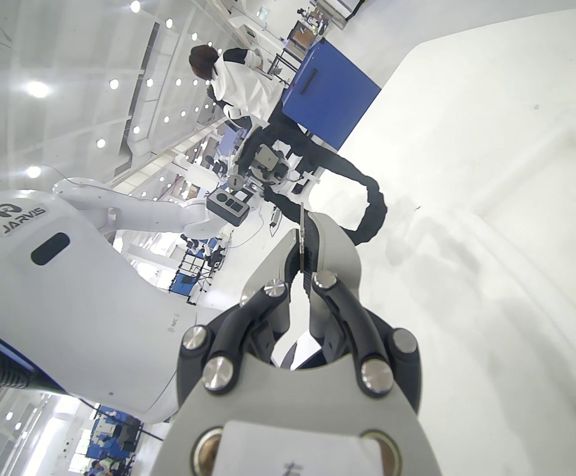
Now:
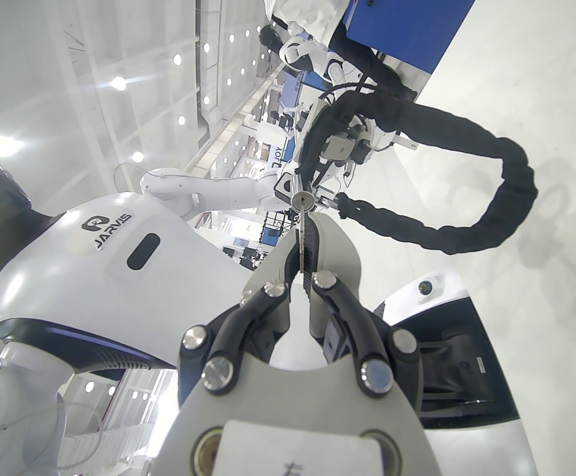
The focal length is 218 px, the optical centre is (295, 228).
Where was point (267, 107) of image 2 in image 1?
[202, 151]
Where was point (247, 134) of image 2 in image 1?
[175, 172]
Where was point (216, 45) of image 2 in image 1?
[161, 83]
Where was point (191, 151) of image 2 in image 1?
[104, 177]
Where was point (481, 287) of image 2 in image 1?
hidden
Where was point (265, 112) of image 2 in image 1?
[200, 155]
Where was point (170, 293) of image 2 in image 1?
[72, 297]
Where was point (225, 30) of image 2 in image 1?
[173, 73]
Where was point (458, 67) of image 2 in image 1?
[347, 150]
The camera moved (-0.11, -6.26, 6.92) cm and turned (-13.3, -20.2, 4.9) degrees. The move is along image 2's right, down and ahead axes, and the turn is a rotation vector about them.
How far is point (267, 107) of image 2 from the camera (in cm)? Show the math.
Match in image 1: (202, 151)
Lens distortion: small
Without the rotation = (202, 151) rotated by (13.3, 20.2, -4.9) degrees = (271, 103)
Shift in x = 271 - 267 = 4 px, too small to triangulate
Depth ≈ 618.9 cm
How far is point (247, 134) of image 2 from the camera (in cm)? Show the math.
Match in image 1: (175, 172)
Lens distortion: too large to triangulate
Depth ≈ 624.2 cm
